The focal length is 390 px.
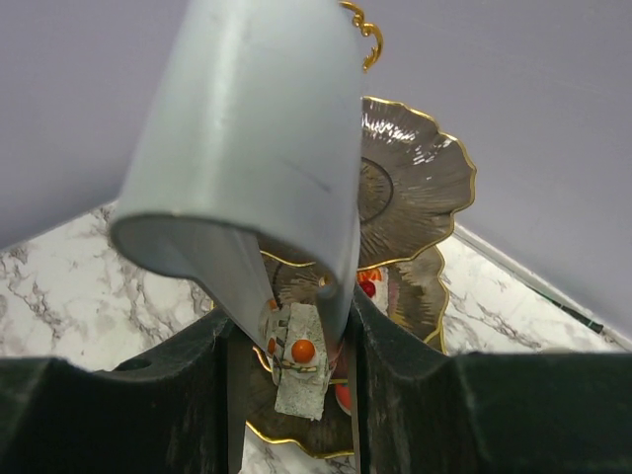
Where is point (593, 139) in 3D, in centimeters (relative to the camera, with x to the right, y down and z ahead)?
(28.3, -10.3, 39.4)

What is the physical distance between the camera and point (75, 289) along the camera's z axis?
487 mm

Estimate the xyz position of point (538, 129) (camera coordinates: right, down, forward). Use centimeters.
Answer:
(24.7, -12.4, 43.1)

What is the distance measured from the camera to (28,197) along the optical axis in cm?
54.9

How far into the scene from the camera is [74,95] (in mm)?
519

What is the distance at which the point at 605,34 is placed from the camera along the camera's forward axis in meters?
0.35

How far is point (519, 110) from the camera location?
0.44 metres

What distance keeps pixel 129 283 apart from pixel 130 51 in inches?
12.72

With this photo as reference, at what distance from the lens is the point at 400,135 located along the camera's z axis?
0.911ft

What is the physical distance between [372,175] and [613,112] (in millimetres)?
276

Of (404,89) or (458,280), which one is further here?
(404,89)

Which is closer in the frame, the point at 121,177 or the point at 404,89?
the point at 404,89

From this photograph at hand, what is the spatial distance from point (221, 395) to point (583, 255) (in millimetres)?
502

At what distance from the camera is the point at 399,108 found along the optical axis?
29.1 cm

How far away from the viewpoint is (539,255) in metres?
0.51

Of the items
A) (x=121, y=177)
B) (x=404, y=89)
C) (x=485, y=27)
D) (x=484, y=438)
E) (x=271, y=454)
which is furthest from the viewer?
(x=121, y=177)

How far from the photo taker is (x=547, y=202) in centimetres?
46.4

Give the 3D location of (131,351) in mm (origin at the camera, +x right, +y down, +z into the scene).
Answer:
(-211, 125, 433)

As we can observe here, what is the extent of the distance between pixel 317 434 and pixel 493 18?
1.516ft

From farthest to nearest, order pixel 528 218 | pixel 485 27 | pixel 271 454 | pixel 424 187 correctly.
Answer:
pixel 528 218
pixel 485 27
pixel 271 454
pixel 424 187

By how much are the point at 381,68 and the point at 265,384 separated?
1.471 feet

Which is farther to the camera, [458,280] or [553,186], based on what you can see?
[458,280]
